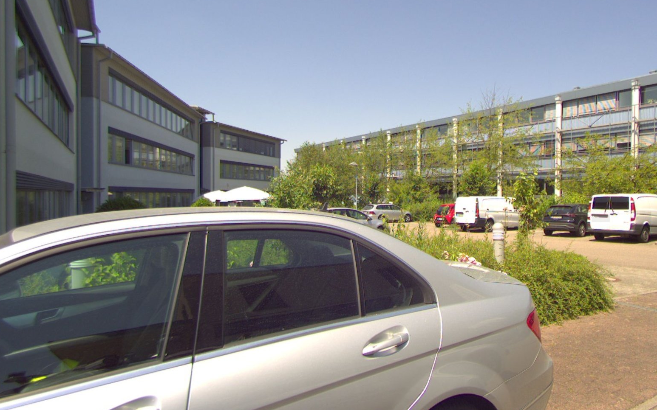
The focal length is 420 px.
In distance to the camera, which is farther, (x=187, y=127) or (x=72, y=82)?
(x=187, y=127)

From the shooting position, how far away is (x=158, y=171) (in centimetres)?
3220

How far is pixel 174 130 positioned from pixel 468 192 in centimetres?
2520

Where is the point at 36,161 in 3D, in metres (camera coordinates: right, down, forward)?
(-6.63, -0.98, 10.03)

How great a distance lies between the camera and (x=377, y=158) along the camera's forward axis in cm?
4269

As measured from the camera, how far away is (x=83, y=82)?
879 inches

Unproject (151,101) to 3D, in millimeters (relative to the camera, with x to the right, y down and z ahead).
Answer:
(-12739, -7242, 31109)

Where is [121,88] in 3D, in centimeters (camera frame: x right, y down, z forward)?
(-1267, -695, 2658)

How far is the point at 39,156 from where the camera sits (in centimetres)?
1052

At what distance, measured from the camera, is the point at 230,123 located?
47.8 m

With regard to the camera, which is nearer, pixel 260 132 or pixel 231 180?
pixel 231 180

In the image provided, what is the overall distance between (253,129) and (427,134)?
21.6 meters

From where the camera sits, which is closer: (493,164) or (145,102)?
(145,102)

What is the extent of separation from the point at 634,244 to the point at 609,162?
464 inches

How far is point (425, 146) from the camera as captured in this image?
141 ft

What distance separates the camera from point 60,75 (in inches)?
592

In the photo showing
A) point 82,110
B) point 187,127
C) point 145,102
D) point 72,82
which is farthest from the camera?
point 187,127

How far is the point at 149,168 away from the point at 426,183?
26.5 metres

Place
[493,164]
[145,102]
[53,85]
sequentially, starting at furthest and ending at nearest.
[493,164]
[145,102]
[53,85]

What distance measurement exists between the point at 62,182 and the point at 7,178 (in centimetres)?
980

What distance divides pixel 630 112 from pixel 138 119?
114 feet

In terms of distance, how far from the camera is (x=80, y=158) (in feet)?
73.6

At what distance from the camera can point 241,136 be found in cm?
5118
